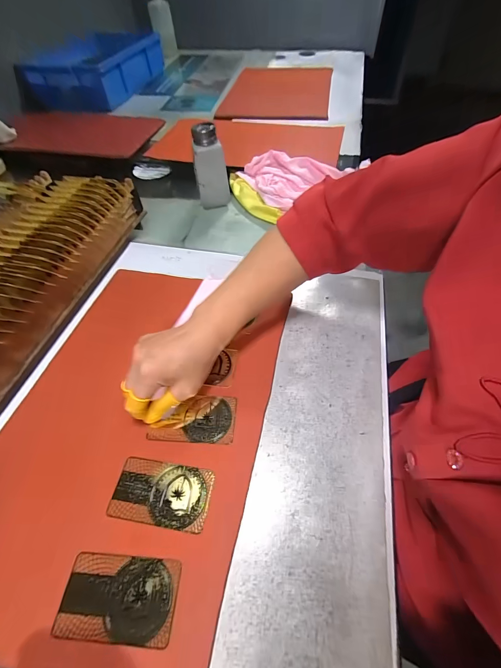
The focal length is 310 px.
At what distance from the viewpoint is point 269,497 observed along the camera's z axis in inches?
11.05

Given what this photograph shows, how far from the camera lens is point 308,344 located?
14.66 inches

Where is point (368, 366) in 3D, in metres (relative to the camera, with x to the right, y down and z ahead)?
(0.136, 0.037, 0.351)

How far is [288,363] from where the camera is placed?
14.09 inches

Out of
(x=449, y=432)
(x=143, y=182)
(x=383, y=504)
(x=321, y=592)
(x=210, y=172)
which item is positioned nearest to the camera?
(x=449, y=432)

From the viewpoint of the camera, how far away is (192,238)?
0.50 m

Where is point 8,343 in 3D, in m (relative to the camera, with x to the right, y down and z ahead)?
(-0.265, 0.010, 0.341)

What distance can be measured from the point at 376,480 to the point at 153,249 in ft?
1.44

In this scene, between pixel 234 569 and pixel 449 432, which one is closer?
pixel 449 432

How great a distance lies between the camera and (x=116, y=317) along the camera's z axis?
0.42 metres

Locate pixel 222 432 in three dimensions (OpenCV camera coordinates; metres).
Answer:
(-0.027, 0.096, 0.308)

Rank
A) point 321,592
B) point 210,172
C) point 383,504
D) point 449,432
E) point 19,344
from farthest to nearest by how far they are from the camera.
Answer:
point 210,172
point 19,344
point 383,504
point 321,592
point 449,432

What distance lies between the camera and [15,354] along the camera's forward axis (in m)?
0.35

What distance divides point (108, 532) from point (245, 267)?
0.27 meters

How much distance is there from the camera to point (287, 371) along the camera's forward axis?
35.3 cm

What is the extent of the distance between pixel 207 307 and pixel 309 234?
128 millimetres

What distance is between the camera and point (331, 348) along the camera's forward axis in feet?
1.21

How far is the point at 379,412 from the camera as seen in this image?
31.9cm

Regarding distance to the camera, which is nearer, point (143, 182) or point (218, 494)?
point (218, 494)

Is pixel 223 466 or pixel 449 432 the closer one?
pixel 449 432

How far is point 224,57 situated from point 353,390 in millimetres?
1322

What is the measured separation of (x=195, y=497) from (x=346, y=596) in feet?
0.45

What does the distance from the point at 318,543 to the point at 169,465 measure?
0.14 meters
